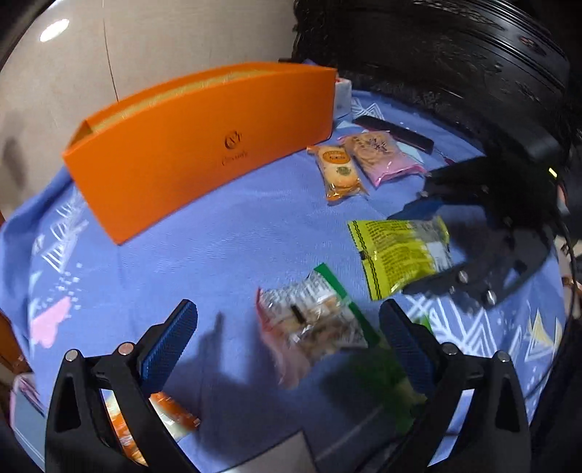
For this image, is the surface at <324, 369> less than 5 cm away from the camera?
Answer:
No.
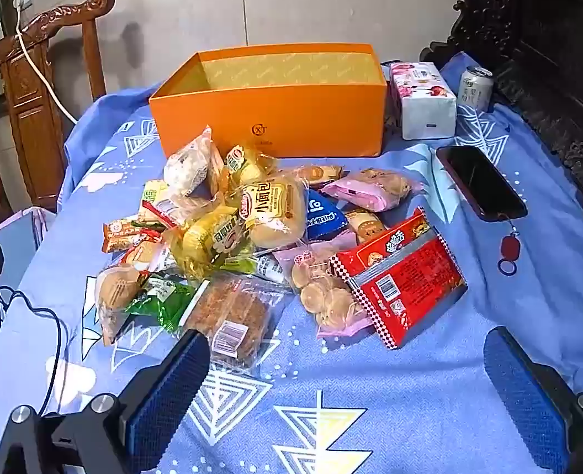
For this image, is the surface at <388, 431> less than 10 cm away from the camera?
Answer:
No.
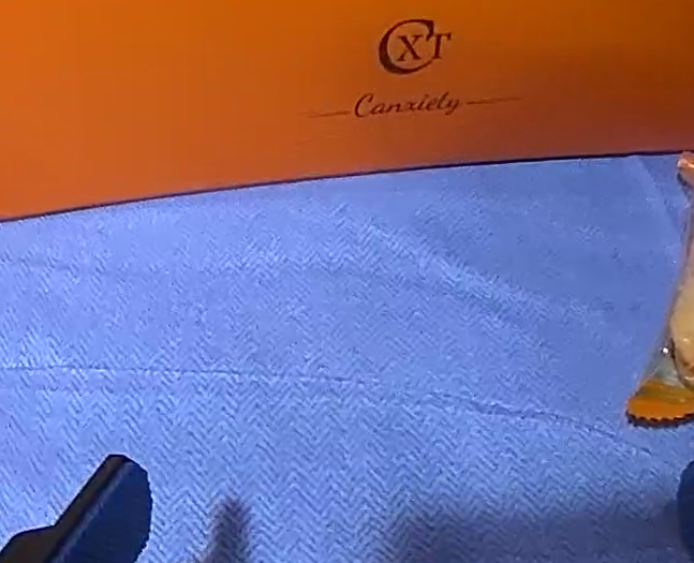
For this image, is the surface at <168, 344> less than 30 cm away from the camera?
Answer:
Yes.
